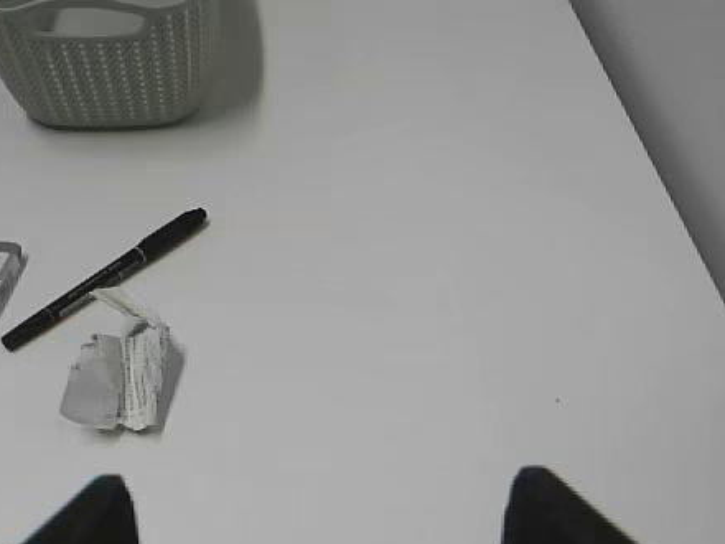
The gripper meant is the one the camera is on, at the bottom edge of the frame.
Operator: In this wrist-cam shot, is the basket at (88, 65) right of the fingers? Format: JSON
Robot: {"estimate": false}
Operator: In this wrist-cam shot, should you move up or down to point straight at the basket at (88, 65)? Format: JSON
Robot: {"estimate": "up"}
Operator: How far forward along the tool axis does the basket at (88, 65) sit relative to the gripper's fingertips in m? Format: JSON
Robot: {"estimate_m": 0.417}
